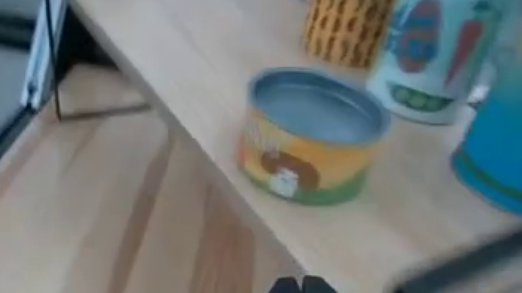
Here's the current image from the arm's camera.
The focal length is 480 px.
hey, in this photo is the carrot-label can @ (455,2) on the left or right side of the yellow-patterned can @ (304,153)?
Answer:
right
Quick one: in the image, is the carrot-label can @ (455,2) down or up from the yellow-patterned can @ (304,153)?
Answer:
up
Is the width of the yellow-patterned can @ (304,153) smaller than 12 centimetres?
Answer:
Yes
